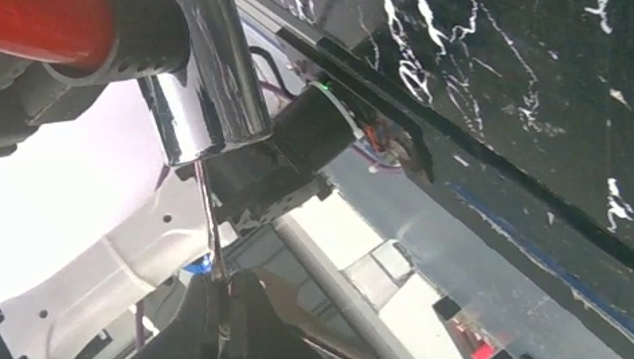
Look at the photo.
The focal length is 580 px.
Q: Camera distance of the spot at [183, 153], in m? Tell me briefly.
A: Depth: 0.12 m.
Q: From where the camera is, is the spot at [374, 129] the more distant one compared to the spot at [378, 198]? (Y/N)
A: N
Q: Give the depth of the spot at [2, 328] relative to the camera. Give it in m. Tell me briefly.
A: Looks like 0.41 m.
Q: Depth to the spot at [516, 342], please. Give it in m. Tell me briefly.
A: I'd say 0.67 m.
Q: Would the spot at [312, 278] be more than 2 m from the camera in this shot? (Y/N)
A: Y
